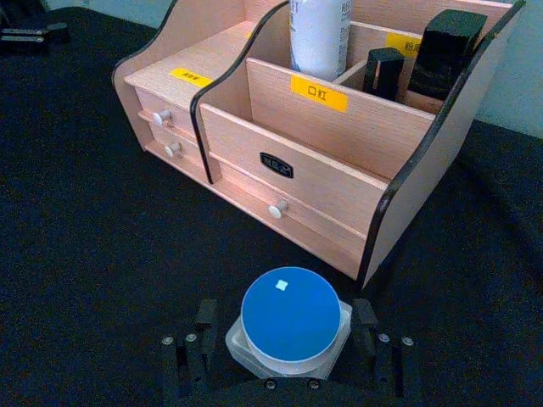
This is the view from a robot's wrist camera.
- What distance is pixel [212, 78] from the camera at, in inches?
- Somewhere near 11.9 inches.
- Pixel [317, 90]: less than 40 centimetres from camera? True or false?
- true
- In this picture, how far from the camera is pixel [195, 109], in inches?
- It's about 10.2 inches away.
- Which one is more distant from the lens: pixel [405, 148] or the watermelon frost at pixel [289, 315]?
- It's pixel [405, 148].
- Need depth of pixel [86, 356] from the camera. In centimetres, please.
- It's about 22.5 centimetres away.
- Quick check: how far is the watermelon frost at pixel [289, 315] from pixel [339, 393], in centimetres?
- I get 6.9 centimetres.
